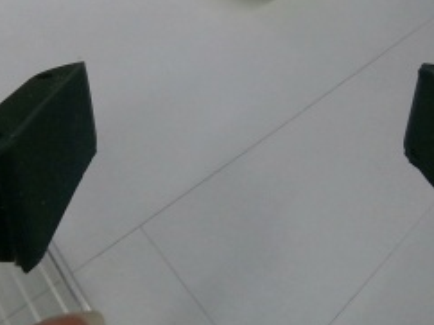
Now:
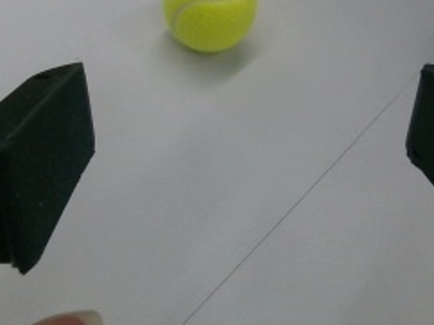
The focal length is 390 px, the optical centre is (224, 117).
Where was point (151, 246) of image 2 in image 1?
[198, 112]
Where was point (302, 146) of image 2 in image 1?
[332, 55]
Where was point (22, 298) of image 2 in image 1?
hidden
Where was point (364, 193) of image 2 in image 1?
[388, 94]
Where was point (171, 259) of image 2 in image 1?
[214, 122]
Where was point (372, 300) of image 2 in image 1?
[390, 171]
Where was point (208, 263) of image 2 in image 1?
[246, 128]
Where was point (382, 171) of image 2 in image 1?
[406, 80]
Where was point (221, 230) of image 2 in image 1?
[258, 107]
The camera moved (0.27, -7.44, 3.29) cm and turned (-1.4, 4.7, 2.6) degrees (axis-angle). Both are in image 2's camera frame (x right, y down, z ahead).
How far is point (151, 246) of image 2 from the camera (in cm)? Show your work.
Match in image 1: (198, 112)
Lens distortion: small
With the camera's turn undone = (198, 112) rotated by (1.4, -4.7, -2.6) degrees = (165, 104)
Parallax in y = 104 - 246 = -142 px
Pixels from centre = 104 - 117 = -13 px
Depth = (focal length * move down - pixels from centre * move ahead) / parallax = (390 * (-7.44) - (-13) * 3.29) / (-142) = (-2901.6 - (-42.77)) / (-142) = -2858.83 / (-142) = 20.1 cm
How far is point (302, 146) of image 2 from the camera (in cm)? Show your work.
Match in image 1: (332, 55)
Lens distortion: small
With the camera's turn undone = (332, 55) rotated by (1.4, -4.7, -2.6) degrees = (296, 42)
Parallax in y = 42 - 146 = -104 px
Pixels from centre = 42 - 117 = -75 px
Depth = (focal length * move down - pixels from centre * move ahead) / parallax = (390 * (-7.44) - (-75) * 3.29) / (-104) = (-2901.6 - (-246.75)) / (-104) = -2654.85 / (-104) = 25.5 cm
